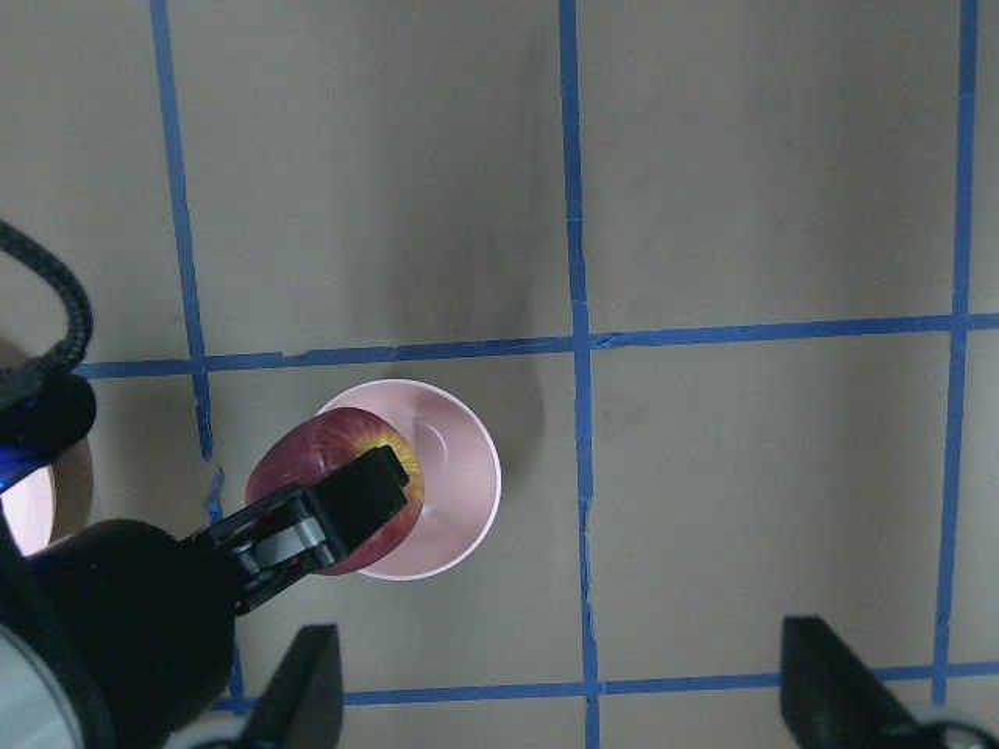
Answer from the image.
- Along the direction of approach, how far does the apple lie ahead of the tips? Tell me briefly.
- 17.2 centimetres or so.
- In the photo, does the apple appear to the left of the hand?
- Yes
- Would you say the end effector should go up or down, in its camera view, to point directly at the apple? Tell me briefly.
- Shift up, then it points at the apple.
